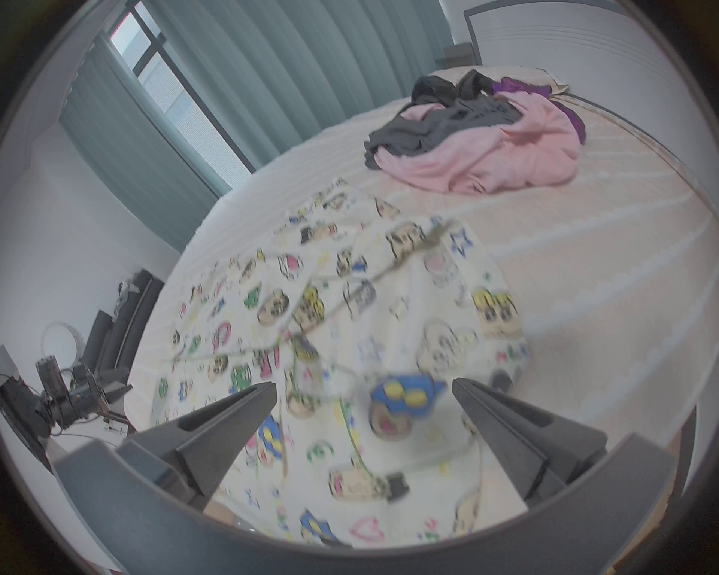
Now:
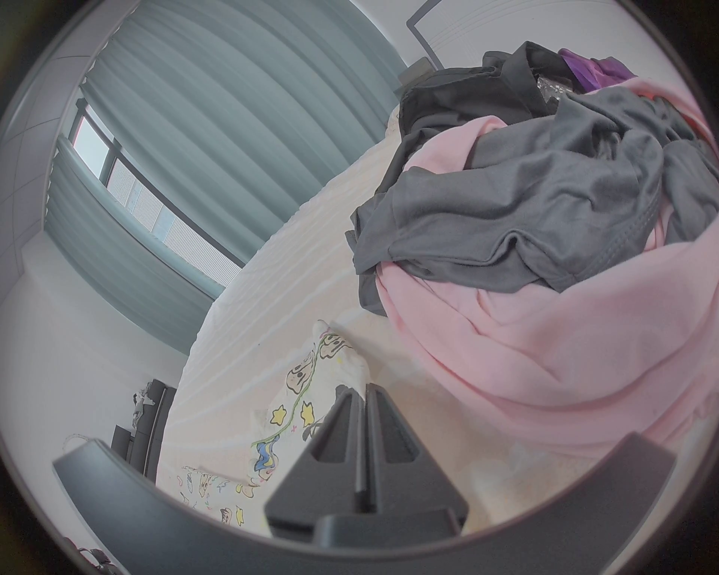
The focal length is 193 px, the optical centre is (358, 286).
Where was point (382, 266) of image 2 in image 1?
[378, 147]
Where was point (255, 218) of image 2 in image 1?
[278, 130]
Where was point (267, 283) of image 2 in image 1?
[295, 170]
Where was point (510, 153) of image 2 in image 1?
[433, 118]
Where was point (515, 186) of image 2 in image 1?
[428, 127]
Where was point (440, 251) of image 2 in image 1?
[399, 142]
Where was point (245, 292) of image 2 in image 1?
[269, 179]
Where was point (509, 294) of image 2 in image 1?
[415, 155]
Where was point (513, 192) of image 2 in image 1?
[427, 129]
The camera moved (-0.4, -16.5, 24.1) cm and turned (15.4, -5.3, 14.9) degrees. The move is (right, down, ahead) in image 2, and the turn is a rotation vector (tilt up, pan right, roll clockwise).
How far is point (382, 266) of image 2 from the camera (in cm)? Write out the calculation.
Same point in image 1: (378, 147)
Lens distortion: too large to triangulate
Depth ~ 14.8 cm
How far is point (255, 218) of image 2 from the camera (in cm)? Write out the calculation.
Same point in image 1: (278, 130)
Lens distortion: too large to triangulate
Depth ~ 117.2 cm
